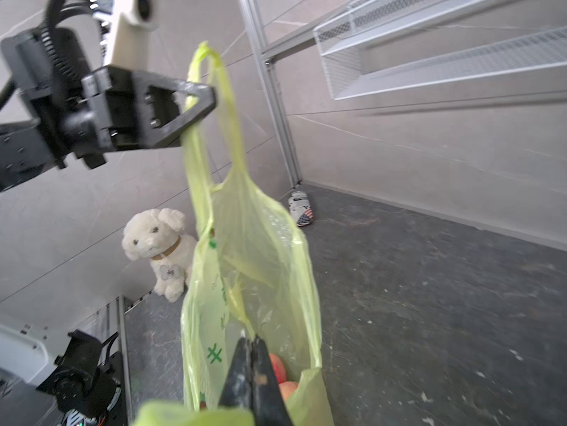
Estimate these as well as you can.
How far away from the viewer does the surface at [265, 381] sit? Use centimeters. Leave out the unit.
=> 6.9
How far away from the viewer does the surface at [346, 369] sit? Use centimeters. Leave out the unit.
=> 37.7
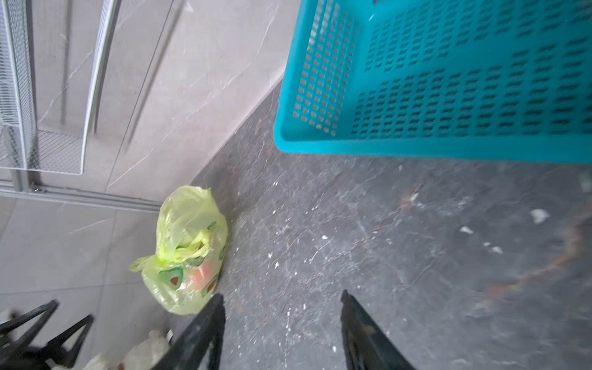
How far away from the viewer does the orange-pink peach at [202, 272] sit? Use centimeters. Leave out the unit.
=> 43.7
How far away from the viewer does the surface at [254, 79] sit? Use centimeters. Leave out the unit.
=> 48.2
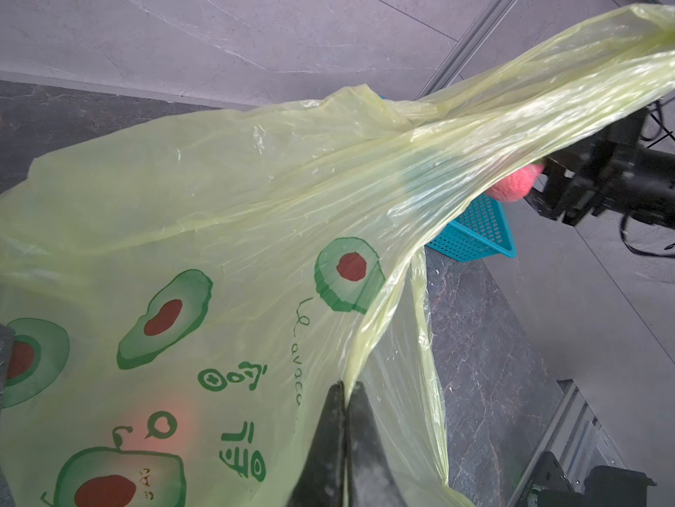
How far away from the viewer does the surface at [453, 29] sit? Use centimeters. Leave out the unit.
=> 61.9
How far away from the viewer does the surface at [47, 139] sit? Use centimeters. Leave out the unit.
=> 33.7
